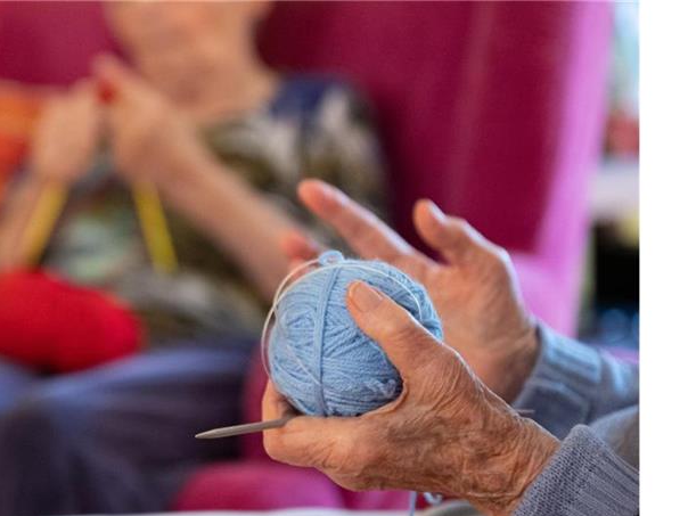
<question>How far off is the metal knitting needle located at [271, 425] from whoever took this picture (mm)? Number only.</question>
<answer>932</answer>
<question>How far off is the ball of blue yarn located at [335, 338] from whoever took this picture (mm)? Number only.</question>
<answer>912</answer>
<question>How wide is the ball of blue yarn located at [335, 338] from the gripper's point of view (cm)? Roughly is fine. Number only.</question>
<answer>8</answer>
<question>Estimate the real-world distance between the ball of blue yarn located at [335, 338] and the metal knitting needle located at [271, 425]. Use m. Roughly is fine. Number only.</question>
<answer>0.06</answer>
